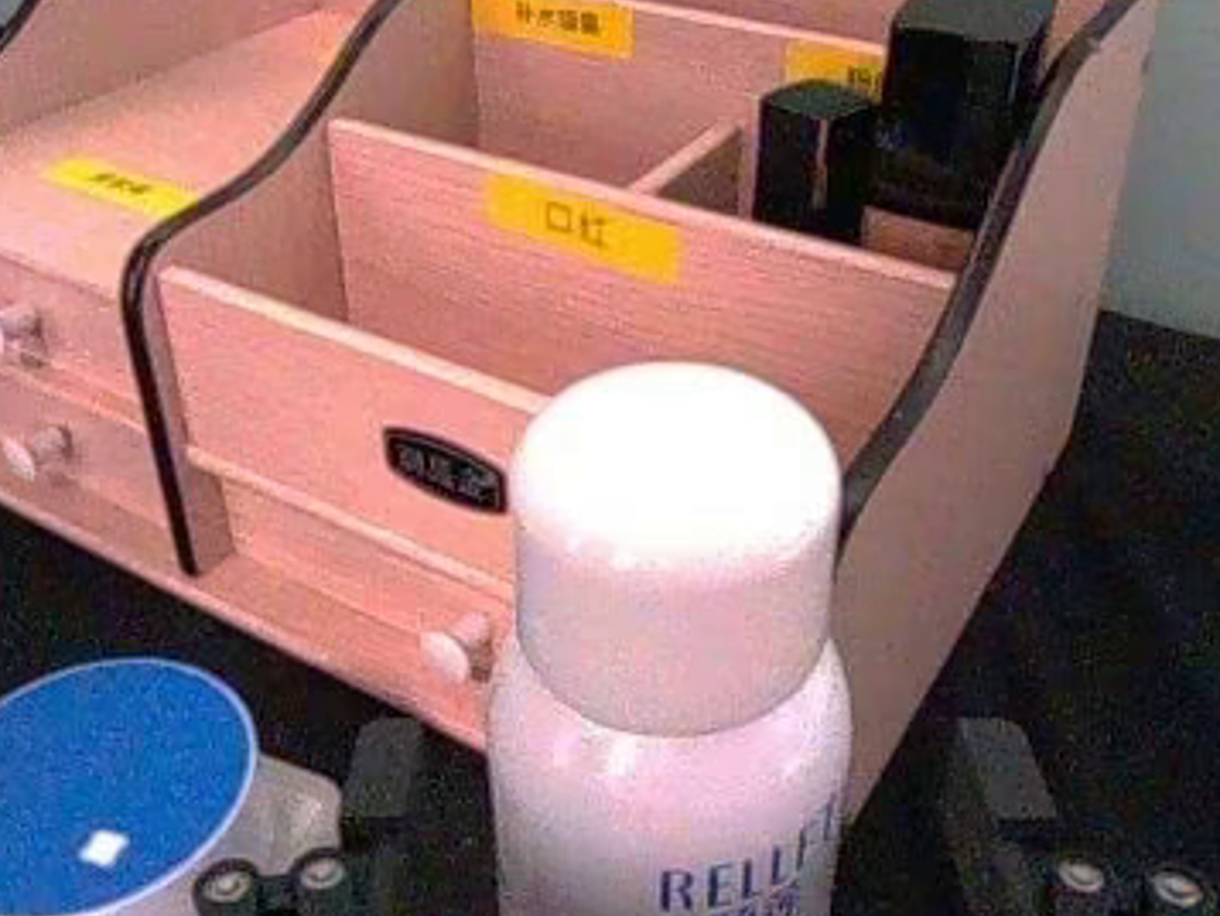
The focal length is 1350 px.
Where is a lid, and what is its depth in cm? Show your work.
Position in the image: (678, 483)
Edge pixels: (676, 364), (676, 733)
Apparent span = 733 - 364 = 369 px
Real span ~ 4.0 cm
Depth = focal length * real span / apparent span = 1350 * 4.0 / 369 = 14.6 cm
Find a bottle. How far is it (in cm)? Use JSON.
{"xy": [671, 688], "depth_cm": 13.8}
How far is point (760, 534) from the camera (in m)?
0.133
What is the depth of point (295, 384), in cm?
28.1
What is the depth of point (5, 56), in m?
0.367
